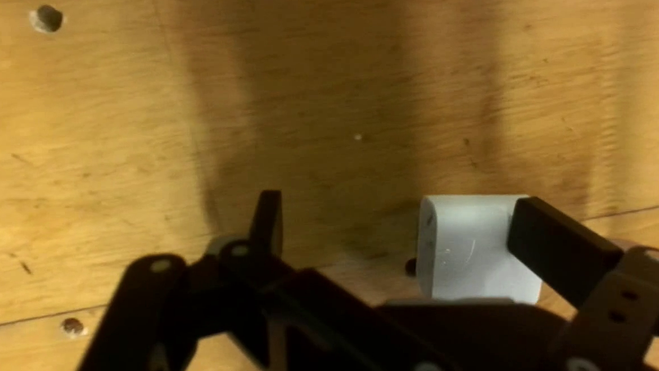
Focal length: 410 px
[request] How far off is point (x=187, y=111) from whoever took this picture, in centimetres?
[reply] Close to 16.3 cm.
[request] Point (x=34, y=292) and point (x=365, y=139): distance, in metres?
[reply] I get 0.161 m.
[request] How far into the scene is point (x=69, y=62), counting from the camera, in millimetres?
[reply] It's about 157 mm away.
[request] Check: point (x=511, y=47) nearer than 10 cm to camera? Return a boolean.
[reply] False
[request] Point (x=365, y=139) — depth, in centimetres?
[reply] It's 16.6 cm away.
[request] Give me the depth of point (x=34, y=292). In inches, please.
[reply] About 7.2 in.
